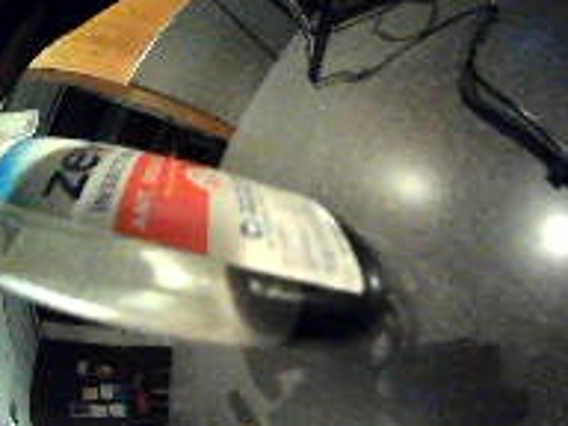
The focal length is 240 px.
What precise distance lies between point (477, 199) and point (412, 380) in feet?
0.334

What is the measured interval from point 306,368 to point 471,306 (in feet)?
0.390

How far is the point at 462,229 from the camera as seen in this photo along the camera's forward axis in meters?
0.101

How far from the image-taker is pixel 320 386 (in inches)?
5.22

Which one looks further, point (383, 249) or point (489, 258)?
point (383, 249)

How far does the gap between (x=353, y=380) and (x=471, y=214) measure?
117 millimetres

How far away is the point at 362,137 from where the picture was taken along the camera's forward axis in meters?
0.173

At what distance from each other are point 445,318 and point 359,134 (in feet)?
0.463

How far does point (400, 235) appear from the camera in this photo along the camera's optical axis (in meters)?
0.127

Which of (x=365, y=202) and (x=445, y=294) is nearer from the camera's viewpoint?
(x=445, y=294)

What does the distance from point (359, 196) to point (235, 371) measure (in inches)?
8.24

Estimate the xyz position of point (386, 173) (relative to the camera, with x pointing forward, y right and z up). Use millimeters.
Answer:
(147, 65, 28)

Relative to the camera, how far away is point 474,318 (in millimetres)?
81

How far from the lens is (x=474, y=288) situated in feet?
0.284

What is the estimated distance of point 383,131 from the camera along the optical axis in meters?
0.160

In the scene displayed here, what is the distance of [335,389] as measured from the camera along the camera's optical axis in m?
0.124

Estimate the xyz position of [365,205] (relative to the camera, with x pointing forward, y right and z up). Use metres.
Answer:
(0.152, 0.052, 0.006)

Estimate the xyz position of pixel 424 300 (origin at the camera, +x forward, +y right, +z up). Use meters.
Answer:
(0.105, 0.072, -0.044)

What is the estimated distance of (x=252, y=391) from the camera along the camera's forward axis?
18.2 centimetres

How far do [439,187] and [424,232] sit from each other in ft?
0.089
